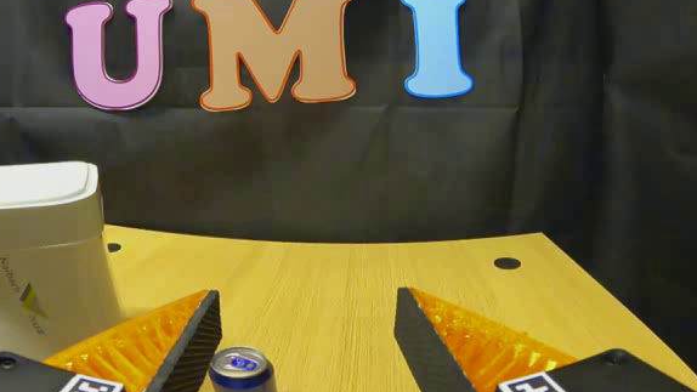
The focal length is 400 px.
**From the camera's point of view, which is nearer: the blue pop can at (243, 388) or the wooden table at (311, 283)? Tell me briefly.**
Pretty sure it's the blue pop can.

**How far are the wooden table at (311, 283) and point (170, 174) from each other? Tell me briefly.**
Around 45.3 cm.

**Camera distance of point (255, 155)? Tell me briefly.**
That's 89.6 cm.

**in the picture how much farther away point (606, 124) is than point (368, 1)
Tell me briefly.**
Close to 16.2 cm.

